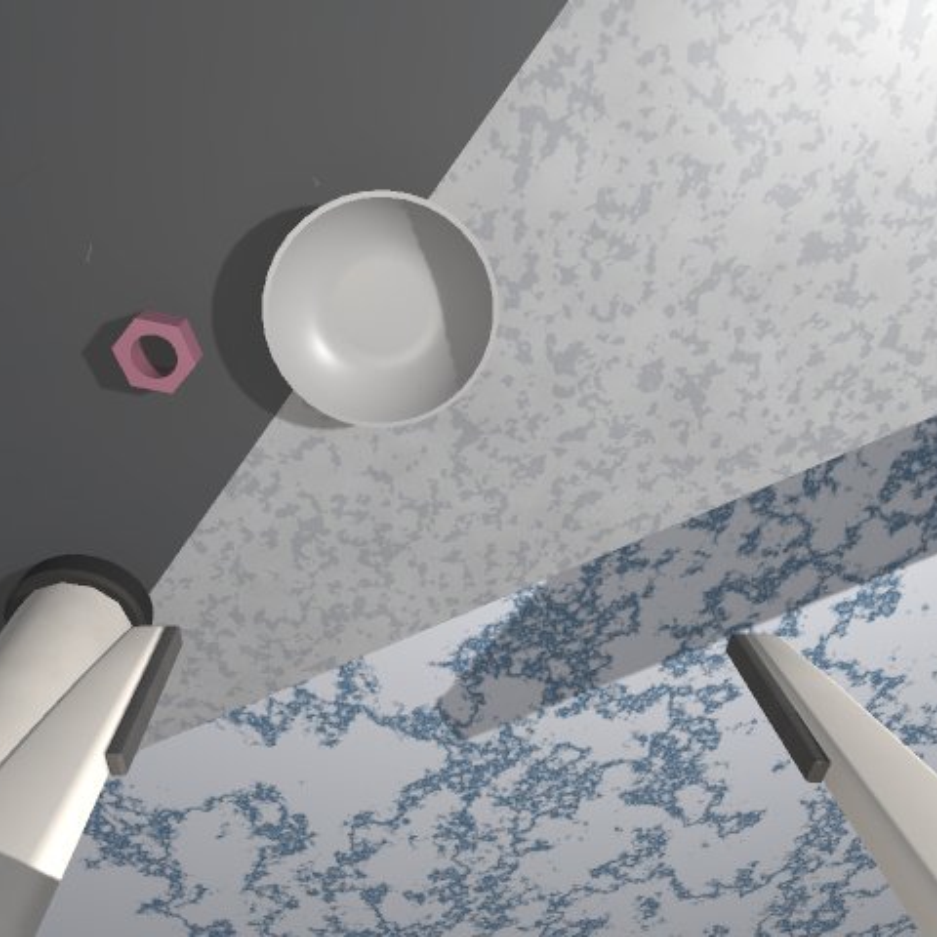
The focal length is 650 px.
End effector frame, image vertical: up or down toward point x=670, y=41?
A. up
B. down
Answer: A
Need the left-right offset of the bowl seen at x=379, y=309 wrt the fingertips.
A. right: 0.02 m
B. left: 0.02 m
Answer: B
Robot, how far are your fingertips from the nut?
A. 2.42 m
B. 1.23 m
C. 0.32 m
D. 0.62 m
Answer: C
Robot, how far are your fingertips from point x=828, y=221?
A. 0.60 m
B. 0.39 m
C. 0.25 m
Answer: B
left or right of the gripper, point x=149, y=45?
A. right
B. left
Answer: B
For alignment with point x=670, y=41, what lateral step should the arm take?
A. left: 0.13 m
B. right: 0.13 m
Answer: B
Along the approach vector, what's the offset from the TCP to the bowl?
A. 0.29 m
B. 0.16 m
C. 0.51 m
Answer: A
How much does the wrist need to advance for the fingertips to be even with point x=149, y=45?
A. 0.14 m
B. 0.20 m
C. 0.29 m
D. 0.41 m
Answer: C
